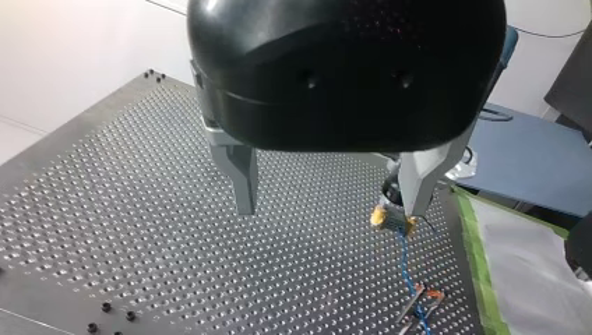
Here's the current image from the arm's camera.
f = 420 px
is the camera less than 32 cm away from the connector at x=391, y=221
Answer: no
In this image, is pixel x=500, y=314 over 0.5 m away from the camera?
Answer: yes
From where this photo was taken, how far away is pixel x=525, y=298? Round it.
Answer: It's roughly 81 cm from the lens.
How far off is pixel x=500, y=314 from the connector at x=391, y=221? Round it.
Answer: It comes to 28 cm.
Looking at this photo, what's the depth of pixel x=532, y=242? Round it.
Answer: Close to 100 cm.
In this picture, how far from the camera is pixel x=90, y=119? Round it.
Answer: It's roughly 80 cm from the lens.
